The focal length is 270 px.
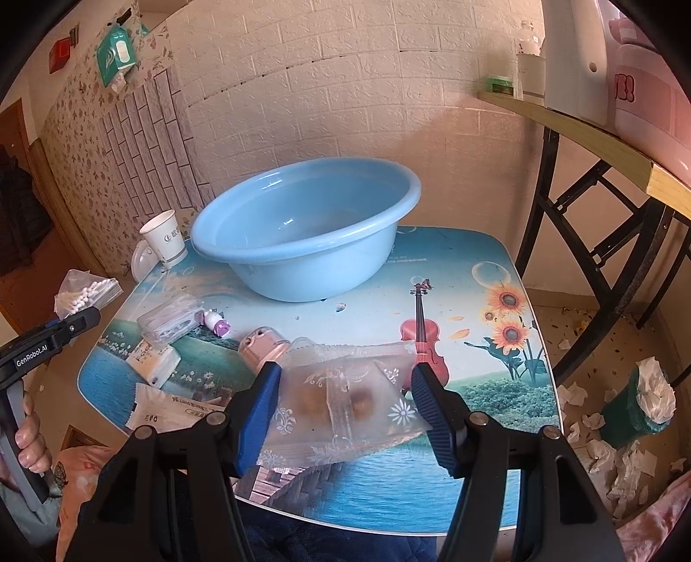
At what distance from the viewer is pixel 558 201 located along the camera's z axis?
0.420 metres

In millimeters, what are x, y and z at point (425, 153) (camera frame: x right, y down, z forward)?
(217, -391, 623)

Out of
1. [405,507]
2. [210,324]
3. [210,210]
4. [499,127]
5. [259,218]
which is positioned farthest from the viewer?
[499,127]

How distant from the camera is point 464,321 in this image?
23.5cm

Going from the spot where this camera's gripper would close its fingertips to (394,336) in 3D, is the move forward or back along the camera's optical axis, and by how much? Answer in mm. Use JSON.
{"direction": "forward", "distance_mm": 106}

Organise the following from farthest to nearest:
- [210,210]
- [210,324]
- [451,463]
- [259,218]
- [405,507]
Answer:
[259,218] → [210,210] → [210,324] → [405,507] → [451,463]

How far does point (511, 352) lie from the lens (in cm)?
20.2

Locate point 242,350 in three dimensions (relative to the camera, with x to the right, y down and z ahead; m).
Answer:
(-0.090, 0.046, 0.213)

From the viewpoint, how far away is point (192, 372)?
229 millimetres

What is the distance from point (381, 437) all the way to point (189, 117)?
1.018m

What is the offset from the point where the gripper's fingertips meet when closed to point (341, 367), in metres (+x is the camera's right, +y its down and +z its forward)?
(-0.003, -0.008, -0.024)

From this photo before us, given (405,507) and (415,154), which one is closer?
(405,507)

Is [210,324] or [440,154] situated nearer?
[210,324]

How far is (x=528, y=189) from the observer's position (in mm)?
595

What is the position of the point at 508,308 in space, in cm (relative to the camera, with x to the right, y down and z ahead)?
(16.9, 1.1, 23.8)

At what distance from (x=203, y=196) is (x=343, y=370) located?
1.040 m

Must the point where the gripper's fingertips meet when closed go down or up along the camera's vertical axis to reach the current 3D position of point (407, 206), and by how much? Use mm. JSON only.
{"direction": "up", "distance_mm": 112}

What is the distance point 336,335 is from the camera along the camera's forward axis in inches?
9.63

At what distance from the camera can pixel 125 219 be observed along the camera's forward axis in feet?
3.463

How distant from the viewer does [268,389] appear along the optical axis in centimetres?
9.0

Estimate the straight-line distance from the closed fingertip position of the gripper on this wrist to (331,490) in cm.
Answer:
9.7

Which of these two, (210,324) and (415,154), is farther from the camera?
(415,154)

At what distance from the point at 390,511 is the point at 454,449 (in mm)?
117

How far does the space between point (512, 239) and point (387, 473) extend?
0.836 metres

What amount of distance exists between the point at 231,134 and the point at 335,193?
1.944 feet

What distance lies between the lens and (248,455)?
0.065 meters
